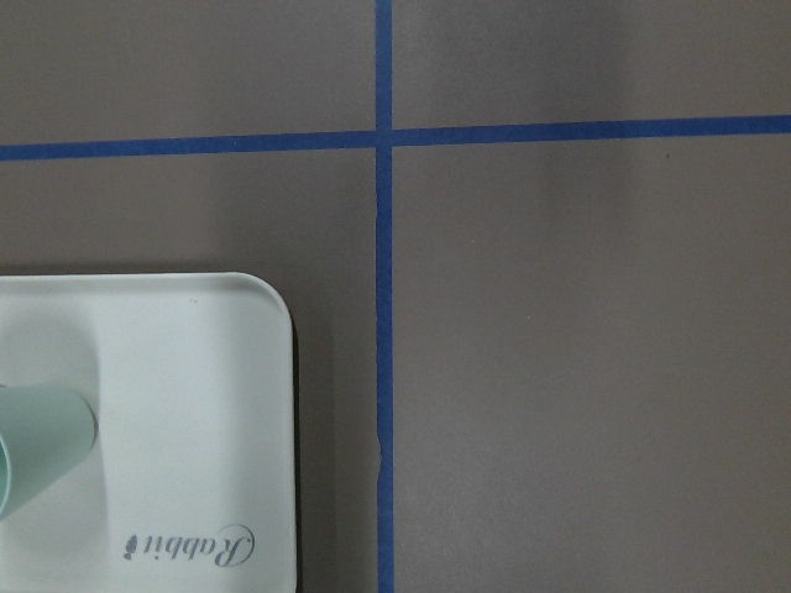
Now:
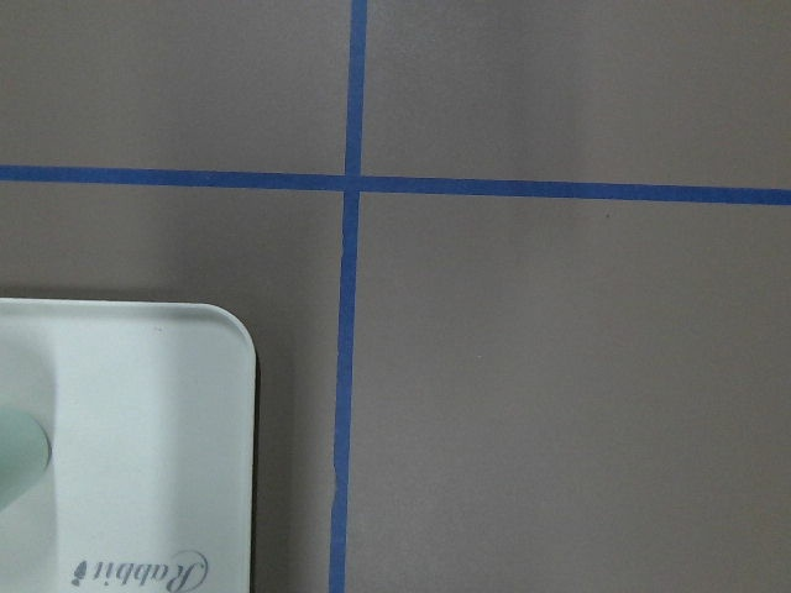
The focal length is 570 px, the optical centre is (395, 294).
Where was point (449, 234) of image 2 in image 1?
[490, 186]
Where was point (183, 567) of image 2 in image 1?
[230, 541]
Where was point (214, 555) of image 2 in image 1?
[260, 529]
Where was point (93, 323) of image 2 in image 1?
[130, 297]
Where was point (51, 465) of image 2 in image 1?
[98, 441]
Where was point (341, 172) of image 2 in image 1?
[372, 127]
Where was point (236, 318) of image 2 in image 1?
[270, 285]
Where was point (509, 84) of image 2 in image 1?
[550, 18]
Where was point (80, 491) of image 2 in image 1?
[127, 465]
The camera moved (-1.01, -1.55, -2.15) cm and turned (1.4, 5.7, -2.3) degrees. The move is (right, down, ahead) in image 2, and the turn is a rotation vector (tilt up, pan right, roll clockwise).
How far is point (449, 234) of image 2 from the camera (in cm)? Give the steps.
In image 1: (490, 186)
Lens distortion: small
Without the rotation = (490, 186) rotated by (-1.4, -5.7, 2.3) degrees = (436, 204)
Disparity in y = 204 - 234 = -30 px
Pixels from centre = 204 - 294 = -90 px
Depth = (focal length * move down - pixels from centre * move ahead) / disparity = (570 * (-1.55) - (-90) * (-2.15)) / (-30) = (-883.5 - 193.5) / (-30) = -1077 / (-30) = 35.9 cm
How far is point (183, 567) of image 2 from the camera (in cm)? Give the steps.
In image 1: (230, 541)
Lens distortion: small
Without the rotation = (230, 541) rotated by (-1.4, -5.7, 2.3) degrees = (154, 559)
Disparity in x = 154 - 183 = -29 px
Pixels from centre = 154 - 395 = -241 px
Depth = (focal length * move right - pixels from centre * move ahead) / disparity = (570 * (-1.01) - (-241) * (-2.15)) / (-29) = (-575.7 - 518.15) / (-29) = -1093.85 / (-29) = 37.7 cm
